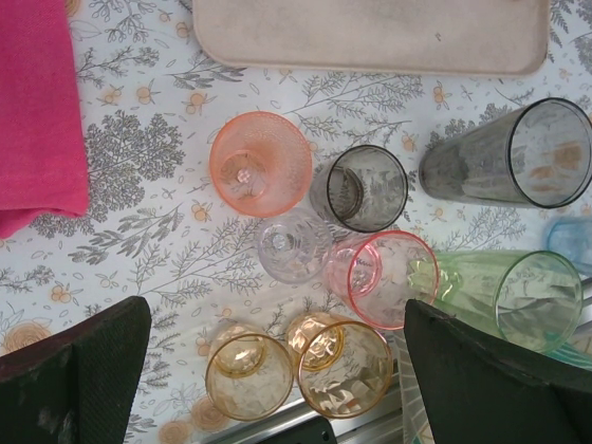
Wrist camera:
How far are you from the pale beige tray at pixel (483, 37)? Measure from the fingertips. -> 44.5 centimetres
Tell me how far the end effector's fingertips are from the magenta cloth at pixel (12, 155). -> 28.8 centimetres
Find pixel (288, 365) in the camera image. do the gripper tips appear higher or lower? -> higher
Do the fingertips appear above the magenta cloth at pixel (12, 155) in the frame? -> no
